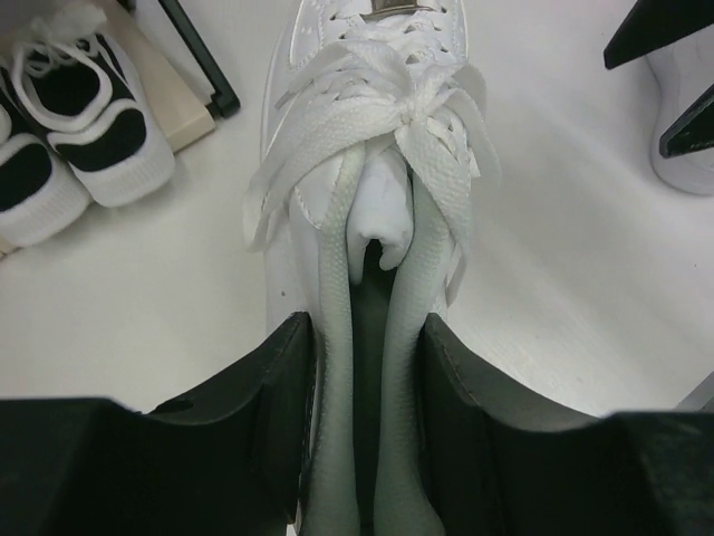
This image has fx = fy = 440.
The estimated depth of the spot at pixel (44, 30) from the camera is 14in.
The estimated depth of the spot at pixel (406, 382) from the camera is 5in.
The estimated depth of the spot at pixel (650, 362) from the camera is 14in.
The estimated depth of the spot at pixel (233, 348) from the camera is 14in.
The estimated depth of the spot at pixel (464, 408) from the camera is 3in.
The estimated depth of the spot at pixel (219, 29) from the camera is 20in.
